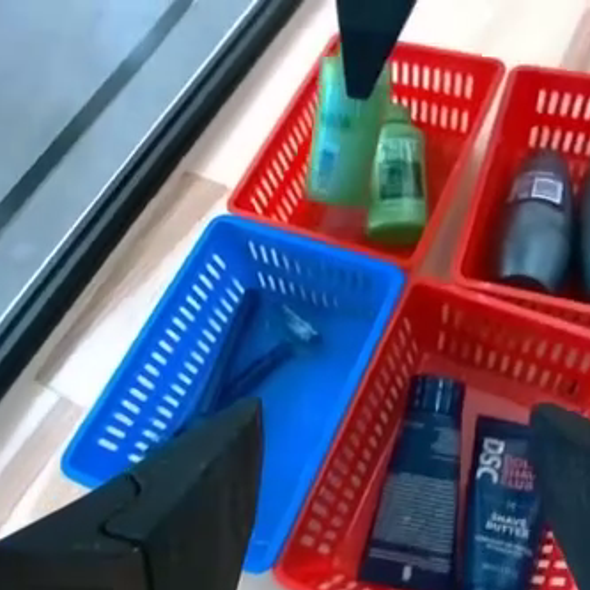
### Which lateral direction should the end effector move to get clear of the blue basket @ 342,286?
right

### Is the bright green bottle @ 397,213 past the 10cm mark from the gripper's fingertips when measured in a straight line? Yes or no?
yes

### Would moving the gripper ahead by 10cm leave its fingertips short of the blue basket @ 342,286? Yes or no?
yes

